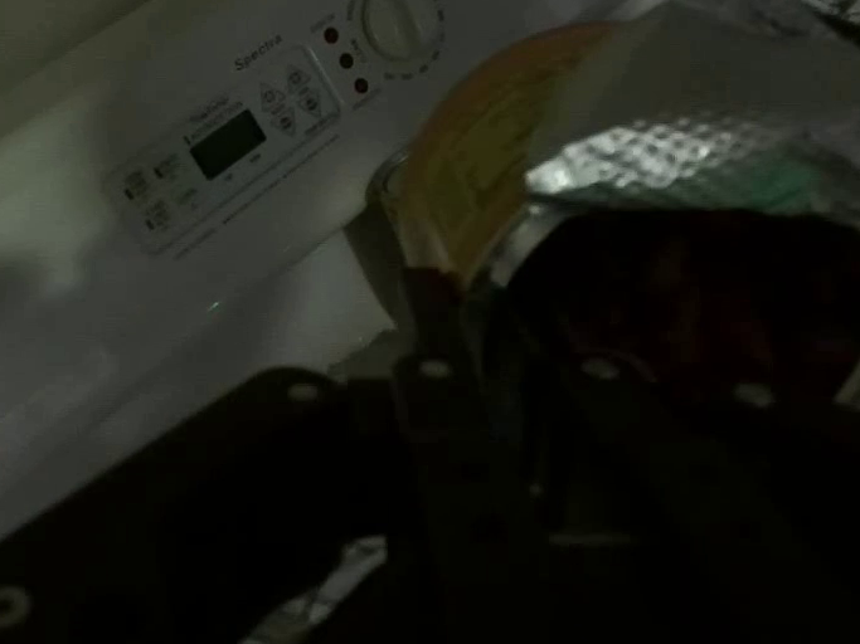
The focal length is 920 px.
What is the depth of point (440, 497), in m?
0.094
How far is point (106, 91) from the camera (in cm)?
50.2
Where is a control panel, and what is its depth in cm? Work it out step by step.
Location: (224, 144)
Edges: (126, 218), (328, 79)
Size in the image = sqrt((328 - 126)^2 + (218 - 79)^2) = 245 px
Actual size: about 14.8 cm
Depth = focal length * actual size / size in the image = 920 * 14.8 / 245 = 55.6 cm
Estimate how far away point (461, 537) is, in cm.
8.7
